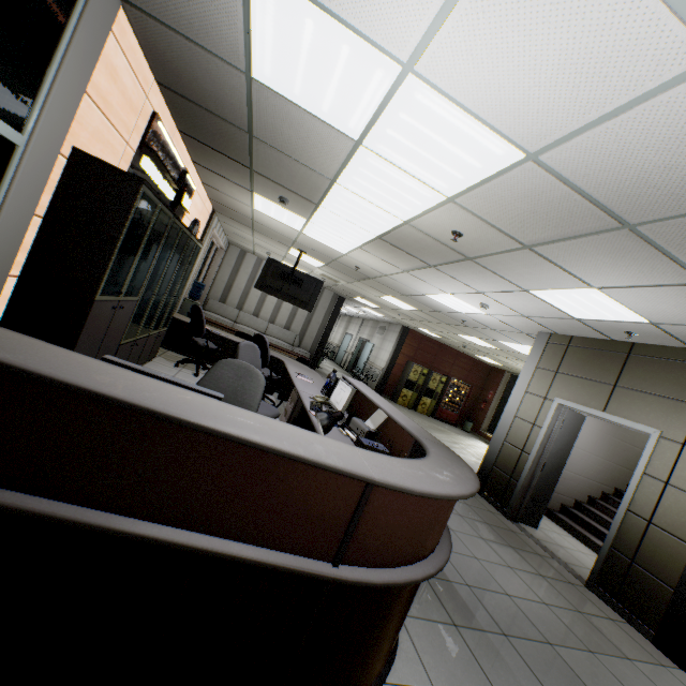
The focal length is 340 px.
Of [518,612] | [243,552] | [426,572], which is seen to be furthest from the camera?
[518,612]

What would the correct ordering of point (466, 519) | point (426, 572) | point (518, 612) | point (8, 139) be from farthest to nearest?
1. point (466, 519)
2. point (518, 612)
3. point (8, 139)
4. point (426, 572)

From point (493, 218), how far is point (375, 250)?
2.80 meters

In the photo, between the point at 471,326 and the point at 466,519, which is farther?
the point at 471,326

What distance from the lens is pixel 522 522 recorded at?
5.75 meters

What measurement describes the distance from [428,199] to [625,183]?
1630 mm

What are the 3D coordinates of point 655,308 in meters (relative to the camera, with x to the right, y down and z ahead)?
(3.34, -0.37, 3.67)

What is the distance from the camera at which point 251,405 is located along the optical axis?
2492mm

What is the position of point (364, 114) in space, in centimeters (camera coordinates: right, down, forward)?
(17, -173, 259)

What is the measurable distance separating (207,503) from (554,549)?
598 centimetres

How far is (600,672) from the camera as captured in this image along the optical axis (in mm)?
2793

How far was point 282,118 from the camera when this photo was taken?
123 inches

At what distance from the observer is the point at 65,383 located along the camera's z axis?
1.07m

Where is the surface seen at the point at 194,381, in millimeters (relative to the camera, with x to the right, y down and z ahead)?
(-2546, 653, 5883)

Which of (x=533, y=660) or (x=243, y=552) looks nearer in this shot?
(x=243, y=552)

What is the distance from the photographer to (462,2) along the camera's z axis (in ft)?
5.13

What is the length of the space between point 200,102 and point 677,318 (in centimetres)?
549

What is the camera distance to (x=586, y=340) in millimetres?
5660

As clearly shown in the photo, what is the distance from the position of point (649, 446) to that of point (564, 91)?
177 inches

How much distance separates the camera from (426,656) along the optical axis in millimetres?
2209

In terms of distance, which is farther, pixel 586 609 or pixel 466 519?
pixel 466 519

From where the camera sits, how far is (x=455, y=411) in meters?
15.4

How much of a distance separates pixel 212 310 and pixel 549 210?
39.6ft
